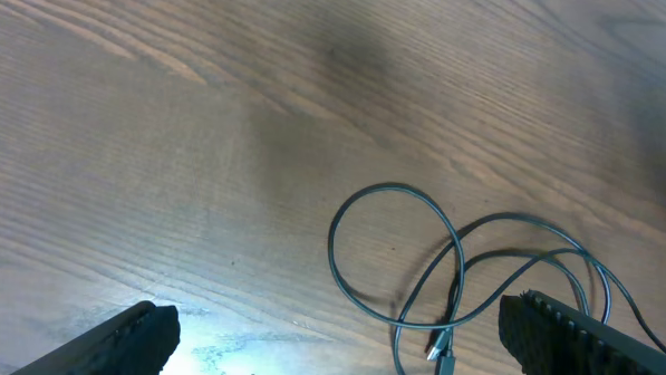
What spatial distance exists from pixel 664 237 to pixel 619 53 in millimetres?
224

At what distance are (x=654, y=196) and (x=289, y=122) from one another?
0.43m

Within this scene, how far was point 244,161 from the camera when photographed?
1.036 feet

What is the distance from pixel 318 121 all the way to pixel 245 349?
0.678ft

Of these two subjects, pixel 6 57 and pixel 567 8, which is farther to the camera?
pixel 567 8

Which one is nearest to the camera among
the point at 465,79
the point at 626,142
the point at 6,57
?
the point at 6,57

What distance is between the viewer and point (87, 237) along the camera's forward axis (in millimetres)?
281

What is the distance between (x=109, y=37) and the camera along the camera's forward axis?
0.998 ft

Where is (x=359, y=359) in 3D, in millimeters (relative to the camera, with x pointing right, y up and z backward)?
(24, -151, -315)

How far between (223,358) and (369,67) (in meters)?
0.29

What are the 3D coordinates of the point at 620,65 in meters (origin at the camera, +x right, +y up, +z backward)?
(0.348, 0.148, -0.430)

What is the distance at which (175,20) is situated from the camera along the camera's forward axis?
31.8cm

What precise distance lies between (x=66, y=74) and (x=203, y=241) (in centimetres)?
17.5

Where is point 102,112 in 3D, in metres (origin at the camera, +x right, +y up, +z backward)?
(-0.189, 0.062, -0.295)

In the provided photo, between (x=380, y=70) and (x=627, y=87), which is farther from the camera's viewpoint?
(x=627, y=87)

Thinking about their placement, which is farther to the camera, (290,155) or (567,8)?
(567,8)

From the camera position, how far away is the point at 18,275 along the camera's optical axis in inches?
10.55

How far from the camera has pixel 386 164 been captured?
345mm

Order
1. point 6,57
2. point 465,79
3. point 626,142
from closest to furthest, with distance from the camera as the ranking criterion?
point 6,57
point 465,79
point 626,142

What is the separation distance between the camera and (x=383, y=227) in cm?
33.6

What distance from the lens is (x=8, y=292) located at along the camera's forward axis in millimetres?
265

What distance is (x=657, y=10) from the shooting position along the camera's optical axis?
456 millimetres

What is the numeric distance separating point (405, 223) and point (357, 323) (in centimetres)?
10.0
